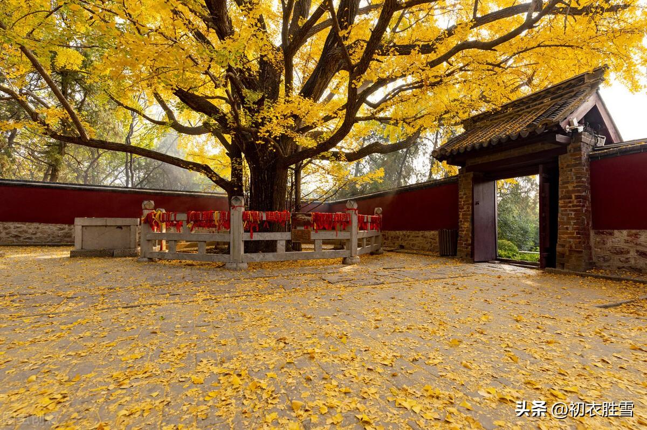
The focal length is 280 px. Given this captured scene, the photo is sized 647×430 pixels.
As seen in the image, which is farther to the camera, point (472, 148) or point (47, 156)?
point (47, 156)

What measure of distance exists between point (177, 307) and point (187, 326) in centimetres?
75

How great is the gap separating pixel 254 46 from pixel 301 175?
6382 mm

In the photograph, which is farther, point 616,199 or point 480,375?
point 616,199

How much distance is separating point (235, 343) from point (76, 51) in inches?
410

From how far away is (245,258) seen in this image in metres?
6.17

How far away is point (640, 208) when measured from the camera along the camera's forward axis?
5.36 meters

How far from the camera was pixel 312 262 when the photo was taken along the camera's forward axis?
742 centimetres

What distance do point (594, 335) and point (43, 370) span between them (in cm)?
467

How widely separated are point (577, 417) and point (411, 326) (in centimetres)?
145

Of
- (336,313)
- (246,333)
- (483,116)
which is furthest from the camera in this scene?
(483,116)

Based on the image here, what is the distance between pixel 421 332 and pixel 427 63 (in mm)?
5712

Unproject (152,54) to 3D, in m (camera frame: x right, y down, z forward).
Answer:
(-2.42, -2.28, 4.01)

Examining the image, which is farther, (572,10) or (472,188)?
(472,188)

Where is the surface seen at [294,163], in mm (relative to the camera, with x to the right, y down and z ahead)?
(-727, -1312, 7125)

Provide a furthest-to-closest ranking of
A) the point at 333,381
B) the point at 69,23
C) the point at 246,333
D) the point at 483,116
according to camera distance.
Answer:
the point at 483,116 > the point at 69,23 > the point at 246,333 > the point at 333,381

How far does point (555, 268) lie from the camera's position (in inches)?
238

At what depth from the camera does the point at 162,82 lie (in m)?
4.85

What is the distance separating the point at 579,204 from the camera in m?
5.73

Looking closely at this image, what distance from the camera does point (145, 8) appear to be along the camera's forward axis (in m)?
6.04

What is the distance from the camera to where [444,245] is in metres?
9.10

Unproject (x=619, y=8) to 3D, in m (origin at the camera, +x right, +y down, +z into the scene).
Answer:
(5.72, -3.99, 5.46)

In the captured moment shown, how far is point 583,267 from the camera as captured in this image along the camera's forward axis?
18.6 feet
